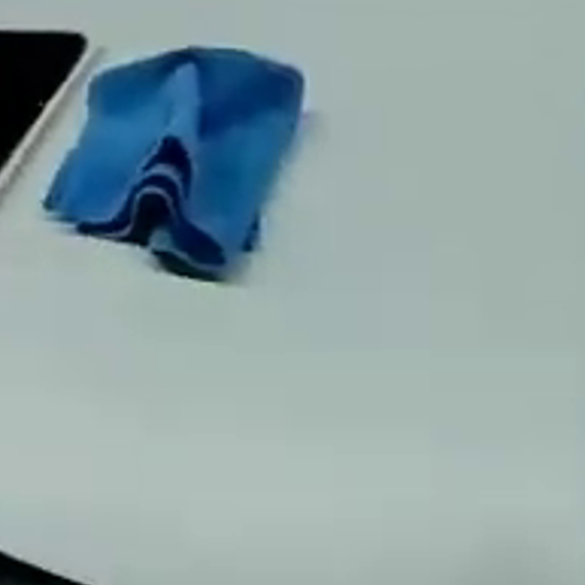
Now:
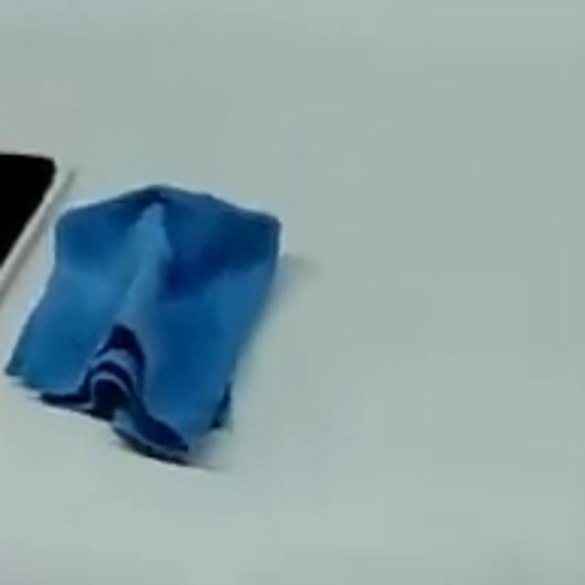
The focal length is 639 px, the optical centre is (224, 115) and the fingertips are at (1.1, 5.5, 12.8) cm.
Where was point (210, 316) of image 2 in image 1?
[240, 156]
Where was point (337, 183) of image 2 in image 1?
[345, 72]
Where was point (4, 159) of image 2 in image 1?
[33, 36]
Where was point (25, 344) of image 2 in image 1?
[63, 179]
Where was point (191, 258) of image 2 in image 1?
[221, 107]
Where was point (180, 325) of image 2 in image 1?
[211, 163]
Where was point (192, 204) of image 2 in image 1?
[224, 62]
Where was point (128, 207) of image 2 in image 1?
[161, 66]
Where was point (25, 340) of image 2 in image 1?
[63, 176]
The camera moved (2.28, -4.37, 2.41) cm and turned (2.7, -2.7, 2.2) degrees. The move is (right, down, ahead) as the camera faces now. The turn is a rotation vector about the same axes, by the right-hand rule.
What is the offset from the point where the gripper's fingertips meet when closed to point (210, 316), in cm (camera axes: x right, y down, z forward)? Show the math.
Same point in image 1: (240, 156)
Lens distortion: small
Corrected for the turn = (240, 156) rotated by (-2.7, 2.7, -2.2) degrees = (272, 185)
Shift in y = 185 - 316 = -131 px
Pixels from centre = 185 - 115 = 70 px
Depth = (focal length * move down - pixels from centre * move ahead) / shift = (639 * (-4.37) - 70 * 2.41) / (-131) = (-2792.43 - 168.7) / (-131) = -2961.13 / (-131) = 22.6 cm
Right of the camera ≈ -0.5 cm
Down from the camera ≈ 7.4 cm
From the fingertips = (right, down, depth) - fingertips = (-0.5, 7.4, 22.6) - (1.1, 5.5, 12.8) = (-1.6, 1.9, 9.8) cm
If I closed now, would that point be between the fingertips? no
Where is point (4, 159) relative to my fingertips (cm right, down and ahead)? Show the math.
Same point in image 1: (33, 36)
Lens distortion: small
Corrected for the turn = (33, 36) rotated by (-2.7, 2.7, -2.2) degrees = (64, 74)
Shift in y = 74 - 159 = -85 px
Pixels from centre = 74 - 115 = -41 px
Depth = (focal length * move down - pixels from centre * move ahead) / shift = (639 * (-4.37) - (-41) * 2.41) / (-85) = (-2792.43 - (-98.81)) / (-85) = -2693.62 / (-85) = 31.7 cm
Right of the camera ≈ -11.4 cm
Down from the camera ≈ 2.3 cm
From the fingertips = (right, down, depth) - fingertips = (-11.4, 2.3, 31.7) - (1.1, 5.5, 12.8) = (-12.5, -3.2, 18.9) cm
If I closed now, would that point be between the fingertips? no
